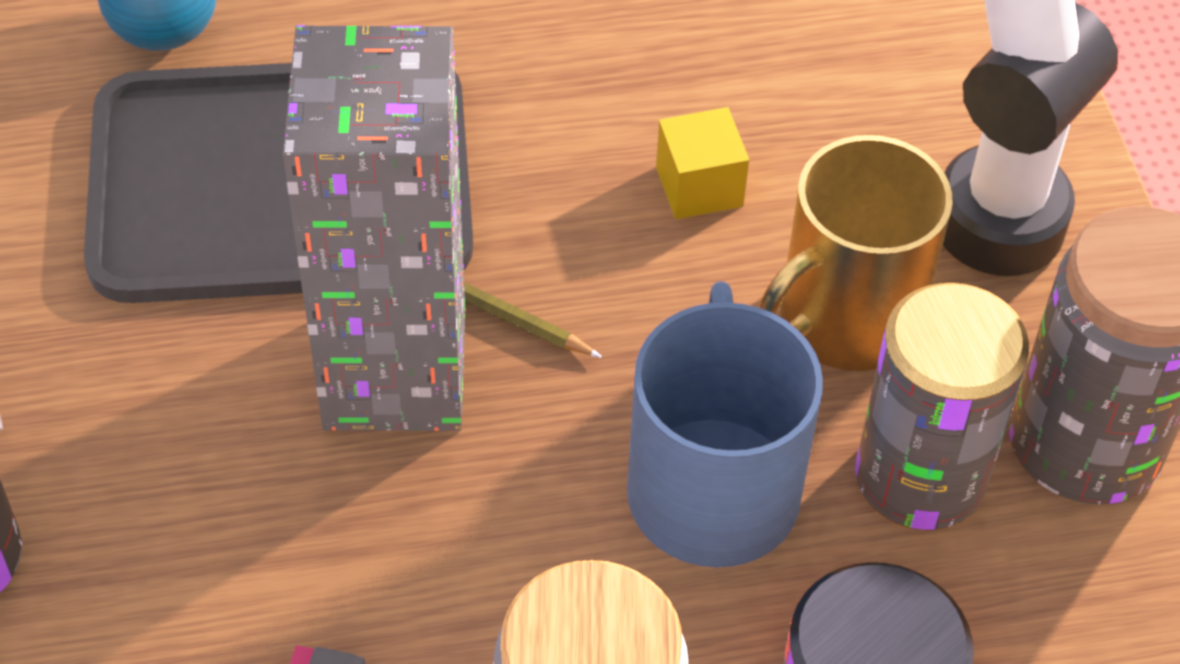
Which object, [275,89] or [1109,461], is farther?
[275,89]

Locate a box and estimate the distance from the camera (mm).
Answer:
(379, 223), 949 mm

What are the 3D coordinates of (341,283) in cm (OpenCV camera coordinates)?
(-11.5, -2.2, 98.4)

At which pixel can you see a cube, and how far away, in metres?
(702, 162), 1.142 metres

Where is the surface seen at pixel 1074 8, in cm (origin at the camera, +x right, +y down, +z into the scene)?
(23.7, -15.8, 104.3)

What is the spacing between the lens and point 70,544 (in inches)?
40.94

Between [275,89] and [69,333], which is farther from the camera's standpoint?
[275,89]

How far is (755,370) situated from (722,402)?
3.7 centimetres

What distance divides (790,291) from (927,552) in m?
0.153

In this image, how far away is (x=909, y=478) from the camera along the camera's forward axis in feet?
3.340

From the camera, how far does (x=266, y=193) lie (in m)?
1.170

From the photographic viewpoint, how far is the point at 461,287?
1.075 metres

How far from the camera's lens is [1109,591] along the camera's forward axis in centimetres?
103.7

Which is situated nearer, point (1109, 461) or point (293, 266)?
point (1109, 461)

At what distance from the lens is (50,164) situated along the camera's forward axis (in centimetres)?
118.3

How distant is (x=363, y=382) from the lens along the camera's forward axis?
3.437 feet

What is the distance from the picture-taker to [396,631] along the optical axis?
1.016 metres

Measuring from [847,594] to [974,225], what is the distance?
239mm

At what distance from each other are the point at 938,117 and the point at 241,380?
0.424m
